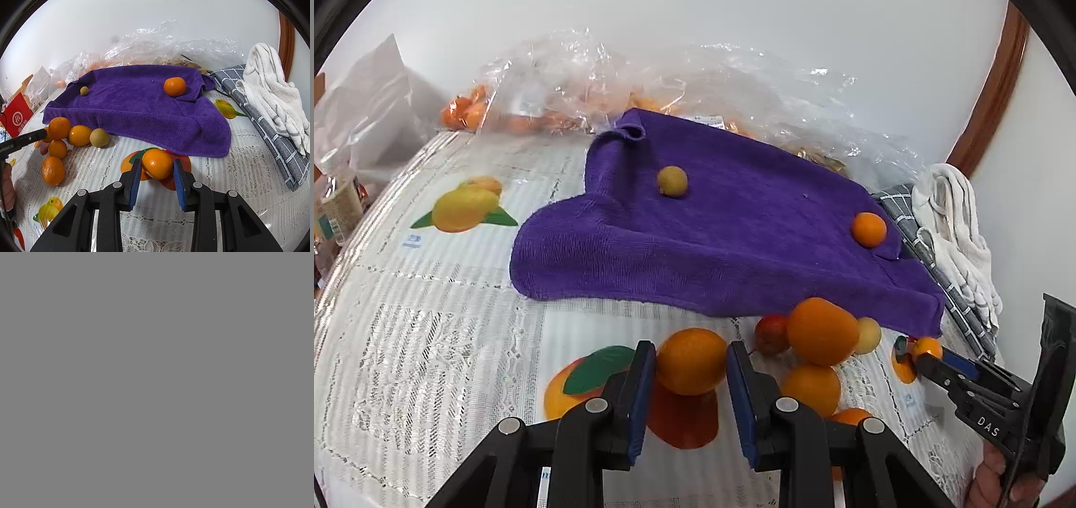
Okay, the mandarin located at x=157, y=164 versus the brownish round fruit located at x=99, y=137: which one's closer to the camera?
(A) the mandarin
(B) the brownish round fruit
-> A
Okay, the small greenish-brown fruit located at x=84, y=90 versus pixel x=147, y=144: which one's closer to the camera?
(A) the small greenish-brown fruit located at x=84, y=90
(B) pixel x=147, y=144
-> B
Okay, pixel x=129, y=148 versus pixel x=171, y=37: which one's closer to the camera?
(A) pixel x=171, y=37
(B) pixel x=129, y=148
-> B
